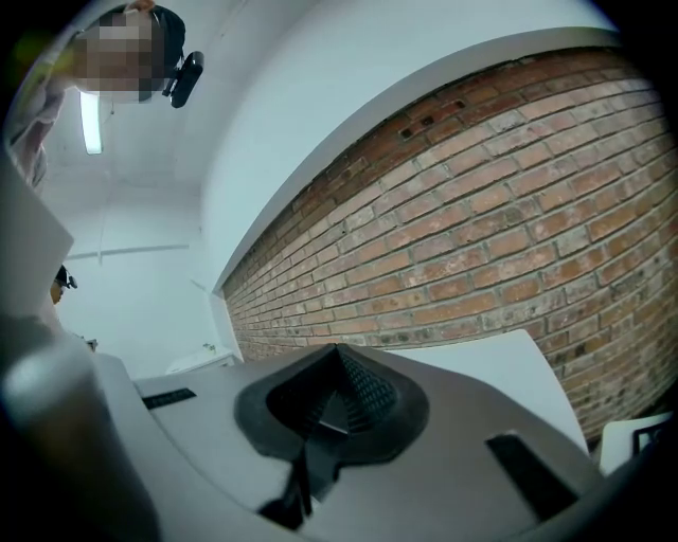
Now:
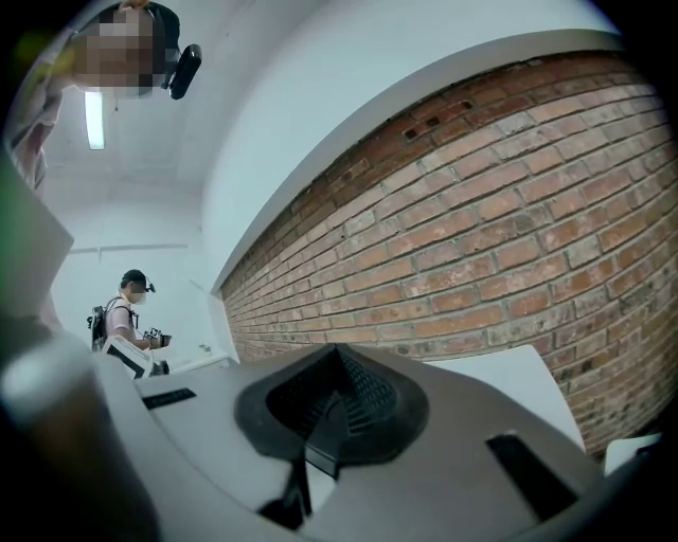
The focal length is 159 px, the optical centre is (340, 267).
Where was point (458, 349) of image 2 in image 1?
[455, 335]
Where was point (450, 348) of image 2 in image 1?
[448, 334]
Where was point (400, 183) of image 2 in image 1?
[397, 180]
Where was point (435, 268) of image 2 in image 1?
[431, 259]
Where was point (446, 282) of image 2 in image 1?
[441, 271]
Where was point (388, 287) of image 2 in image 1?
[387, 278]
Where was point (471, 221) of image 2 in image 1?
[464, 215]
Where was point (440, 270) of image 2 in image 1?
[435, 261]
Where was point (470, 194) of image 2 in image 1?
[463, 189]
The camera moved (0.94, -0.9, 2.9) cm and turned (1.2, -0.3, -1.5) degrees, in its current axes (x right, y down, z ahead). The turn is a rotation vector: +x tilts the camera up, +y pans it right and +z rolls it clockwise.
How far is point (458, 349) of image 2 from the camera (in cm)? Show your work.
Match in image 1: (455, 335)
Lens distortion: too large to triangulate
Depth by eye ≈ 32.8 cm
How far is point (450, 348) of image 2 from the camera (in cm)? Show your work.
Match in image 1: (448, 334)
Lens distortion: too large to triangulate
Depth by eye ≈ 34.0 cm
